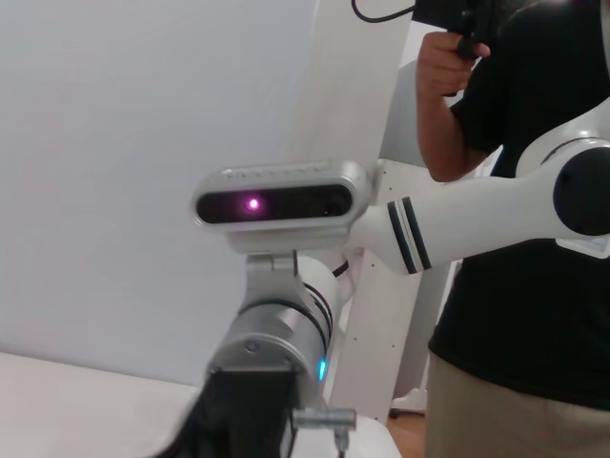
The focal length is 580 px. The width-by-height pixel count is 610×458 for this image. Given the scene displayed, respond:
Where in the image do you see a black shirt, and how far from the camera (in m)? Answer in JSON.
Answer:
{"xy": [522, 310], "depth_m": 0.707}

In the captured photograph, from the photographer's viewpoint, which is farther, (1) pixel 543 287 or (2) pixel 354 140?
(2) pixel 354 140

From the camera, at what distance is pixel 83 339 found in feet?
2.270

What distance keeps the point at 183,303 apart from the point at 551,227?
16.50 inches

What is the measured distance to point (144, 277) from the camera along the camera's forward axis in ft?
2.241

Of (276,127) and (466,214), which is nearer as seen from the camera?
(466,214)

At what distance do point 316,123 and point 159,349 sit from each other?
607 mm

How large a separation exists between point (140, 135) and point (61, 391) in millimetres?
290

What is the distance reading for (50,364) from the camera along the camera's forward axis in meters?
0.687

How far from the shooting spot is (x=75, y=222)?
667mm

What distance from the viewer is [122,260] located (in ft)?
2.225

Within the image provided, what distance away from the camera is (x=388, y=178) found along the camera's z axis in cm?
131.2

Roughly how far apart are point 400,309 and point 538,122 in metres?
0.797

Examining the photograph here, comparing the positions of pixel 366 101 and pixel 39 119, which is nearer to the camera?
pixel 39 119

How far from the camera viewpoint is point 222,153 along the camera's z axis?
66.2 cm

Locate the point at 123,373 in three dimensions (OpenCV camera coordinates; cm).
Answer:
(-21.1, 17.1, 70.4)

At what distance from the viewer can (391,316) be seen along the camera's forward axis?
143.2 centimetres

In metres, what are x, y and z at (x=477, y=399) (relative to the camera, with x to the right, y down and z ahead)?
(0.231, 0.216, 0.754)
